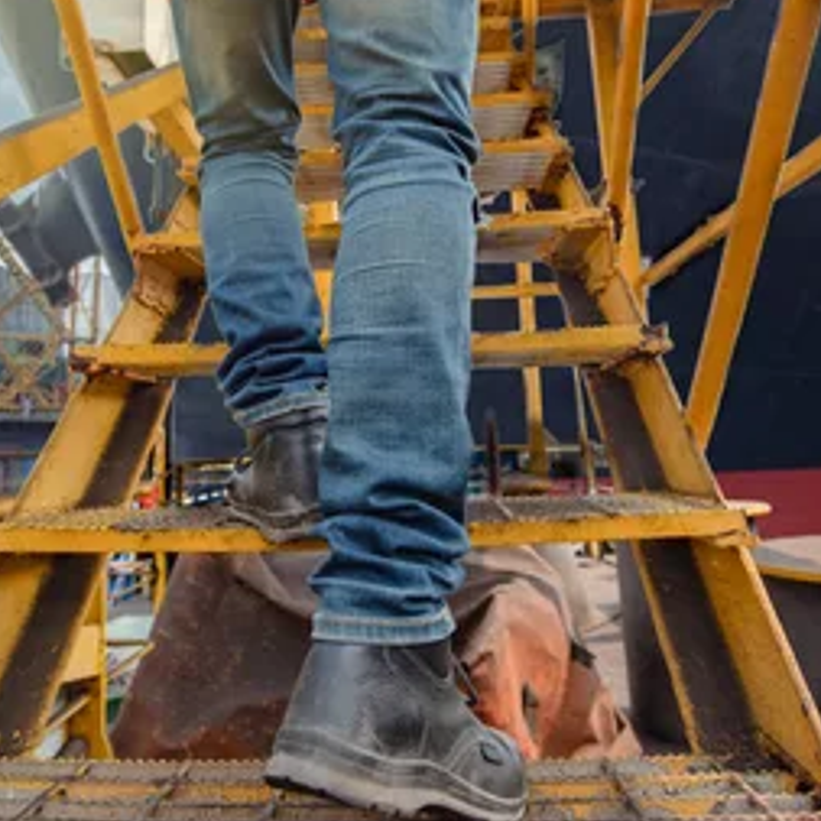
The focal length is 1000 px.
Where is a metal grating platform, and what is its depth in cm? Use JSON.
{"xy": [481, 524], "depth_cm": 96.2}
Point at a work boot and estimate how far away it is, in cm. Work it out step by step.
Pixel: (397, 738)
Opposite edges: (293, 699), (527, 786)
Size in pixels = √((527 − 293)² + (786 − 699)²) = 250 px
Actual size ≈ 19.6 cm
Distance from the camera = focal length × actual size ÷ size in pixels = 1000 × 19.6 ÷ 250 = 78.4 cm
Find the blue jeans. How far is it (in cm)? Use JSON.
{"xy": [404, 121], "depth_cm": 91.1}
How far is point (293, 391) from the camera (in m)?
1.037
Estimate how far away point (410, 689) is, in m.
0.790
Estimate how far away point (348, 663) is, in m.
0.792
